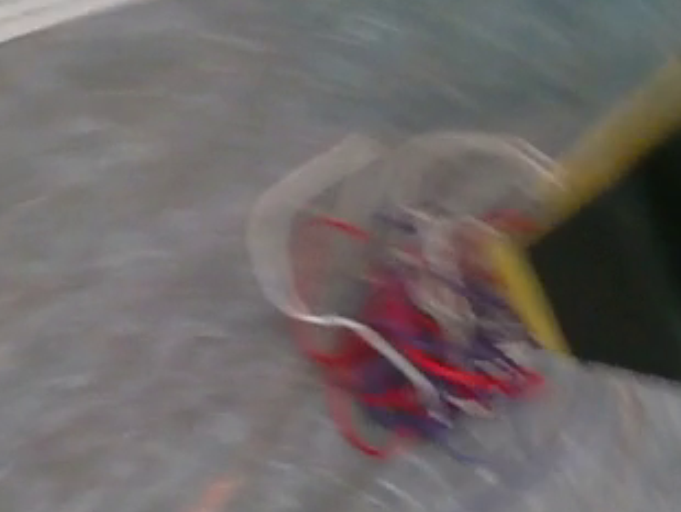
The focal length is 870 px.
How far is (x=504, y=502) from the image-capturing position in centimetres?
29.3

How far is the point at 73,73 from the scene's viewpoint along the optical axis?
0.344 meters

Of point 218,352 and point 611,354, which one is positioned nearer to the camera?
point 611,354

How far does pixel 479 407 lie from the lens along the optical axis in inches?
12.24

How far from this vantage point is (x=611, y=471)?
1.023 ft

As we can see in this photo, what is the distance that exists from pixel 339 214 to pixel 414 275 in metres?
0.037

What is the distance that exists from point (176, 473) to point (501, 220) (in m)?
0.171

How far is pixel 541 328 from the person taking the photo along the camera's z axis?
236mm

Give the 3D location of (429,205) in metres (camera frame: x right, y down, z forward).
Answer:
(0.034, -0.019, 0.356)

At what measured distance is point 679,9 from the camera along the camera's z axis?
18.59 inches

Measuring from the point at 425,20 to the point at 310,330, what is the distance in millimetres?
178

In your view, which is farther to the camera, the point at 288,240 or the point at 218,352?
the point at 288,240

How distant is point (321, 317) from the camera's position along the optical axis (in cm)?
31.4

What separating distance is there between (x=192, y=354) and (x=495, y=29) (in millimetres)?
227

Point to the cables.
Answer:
(405, 339)

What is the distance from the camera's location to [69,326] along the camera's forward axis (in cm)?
28.3

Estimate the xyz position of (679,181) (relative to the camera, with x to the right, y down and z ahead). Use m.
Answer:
(0.071, -0.015, 0.197)

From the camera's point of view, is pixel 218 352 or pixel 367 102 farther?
pixel 367 102
